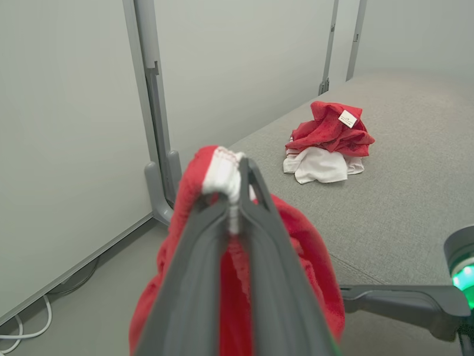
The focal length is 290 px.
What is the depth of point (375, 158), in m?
0.544
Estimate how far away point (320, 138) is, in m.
0.484
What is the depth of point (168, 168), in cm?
83.8
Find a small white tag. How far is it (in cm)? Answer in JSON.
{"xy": [347, 118], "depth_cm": 46.2}
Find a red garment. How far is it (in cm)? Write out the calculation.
Location: (324, 133)
Edges: (329, 150), (334, 103)
Span in pixels = √((334 - 329)² + (150 - 103)²) = 47 px
Physical span ≈ 8.1 cm
Depth = focal length · physical span / span in pixels = 290 · 8.1 / 47 = 50.0 cm
